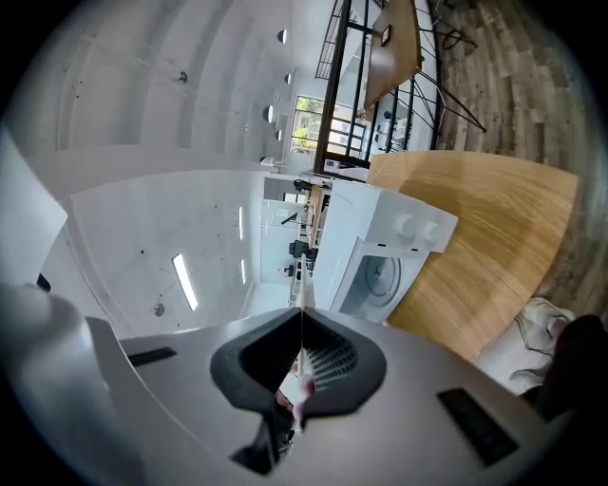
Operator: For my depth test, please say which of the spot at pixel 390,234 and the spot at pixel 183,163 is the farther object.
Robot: spot at pixel 183,163
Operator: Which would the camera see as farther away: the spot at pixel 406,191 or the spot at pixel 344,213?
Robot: spot at pixel 406,191
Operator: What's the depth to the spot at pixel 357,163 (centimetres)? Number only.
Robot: 104.4
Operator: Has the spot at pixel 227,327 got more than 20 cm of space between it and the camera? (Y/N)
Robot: N
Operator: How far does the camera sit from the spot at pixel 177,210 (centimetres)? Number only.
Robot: 230.4
